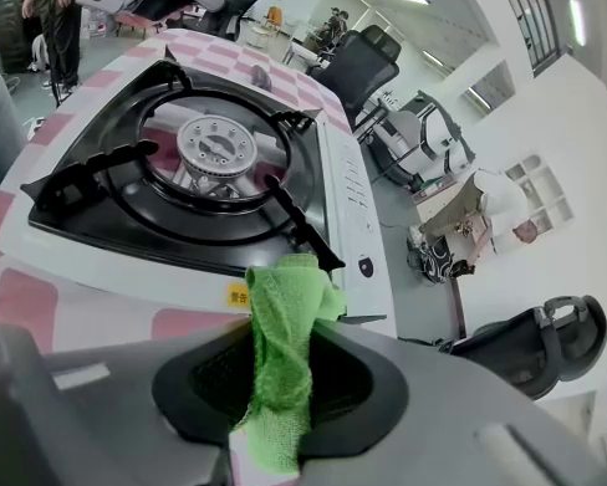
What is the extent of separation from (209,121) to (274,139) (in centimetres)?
6.4

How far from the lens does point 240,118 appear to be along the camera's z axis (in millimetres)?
153

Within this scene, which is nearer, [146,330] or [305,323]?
[305,323]

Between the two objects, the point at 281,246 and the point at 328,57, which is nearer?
the point at 281,246

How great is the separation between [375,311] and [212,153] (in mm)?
199

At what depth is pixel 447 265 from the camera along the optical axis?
1.957 meters

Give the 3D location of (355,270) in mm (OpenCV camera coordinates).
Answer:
(46, 25, 166)

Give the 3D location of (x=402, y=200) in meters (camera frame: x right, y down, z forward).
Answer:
(1.328, -0.547, 2.336)

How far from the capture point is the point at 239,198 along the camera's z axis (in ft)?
0.389

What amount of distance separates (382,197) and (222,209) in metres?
2.235

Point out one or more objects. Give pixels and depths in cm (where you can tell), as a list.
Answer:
- stove [188,179]: 11.6 cm
- cloth [285,353]

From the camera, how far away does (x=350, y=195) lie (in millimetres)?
198

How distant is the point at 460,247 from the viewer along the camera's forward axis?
2.097 metres

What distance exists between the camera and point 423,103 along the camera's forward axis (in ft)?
5.443

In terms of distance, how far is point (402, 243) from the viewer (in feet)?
6.443

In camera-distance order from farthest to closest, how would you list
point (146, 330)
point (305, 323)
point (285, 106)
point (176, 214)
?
point (285, 106), point (146, 330), point (176, 214), point (305, 323)

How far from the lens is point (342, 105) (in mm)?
1343

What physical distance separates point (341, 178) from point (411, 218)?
2524mm
